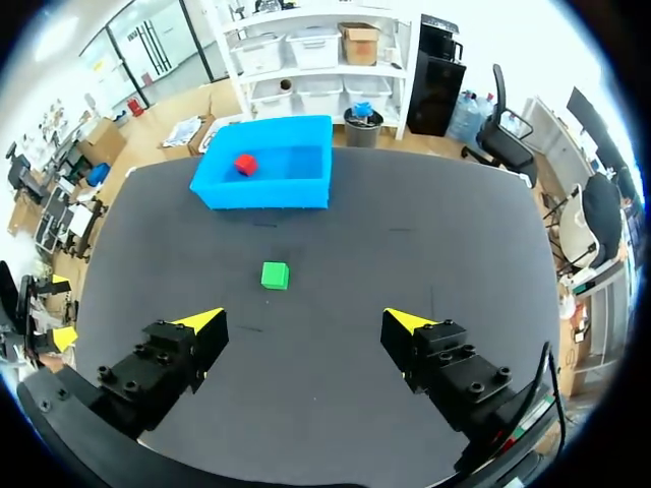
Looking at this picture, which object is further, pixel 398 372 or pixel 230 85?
pixel 230 85

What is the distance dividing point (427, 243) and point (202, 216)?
1.268 feet

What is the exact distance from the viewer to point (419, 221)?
31.5 cm

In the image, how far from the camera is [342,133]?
1.445 metres

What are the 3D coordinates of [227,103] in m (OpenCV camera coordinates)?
(-0.967, -1.510, 1.935)

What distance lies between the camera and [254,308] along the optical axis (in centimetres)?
28.0

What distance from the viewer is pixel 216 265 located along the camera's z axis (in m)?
0.314

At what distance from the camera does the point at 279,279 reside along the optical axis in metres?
0.267

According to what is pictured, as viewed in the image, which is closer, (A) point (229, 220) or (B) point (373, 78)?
(A) point (229, 220)

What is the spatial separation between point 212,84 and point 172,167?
300.0 centimetres

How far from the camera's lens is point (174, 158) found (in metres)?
1.366

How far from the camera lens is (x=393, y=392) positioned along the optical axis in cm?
21.1

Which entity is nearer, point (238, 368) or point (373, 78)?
point (238, 368)

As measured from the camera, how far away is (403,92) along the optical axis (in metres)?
1.096

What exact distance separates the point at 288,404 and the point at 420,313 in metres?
0.215

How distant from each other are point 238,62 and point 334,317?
1.594m

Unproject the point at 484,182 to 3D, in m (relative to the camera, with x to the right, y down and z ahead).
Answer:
(0.362, -0.116, 0.338)
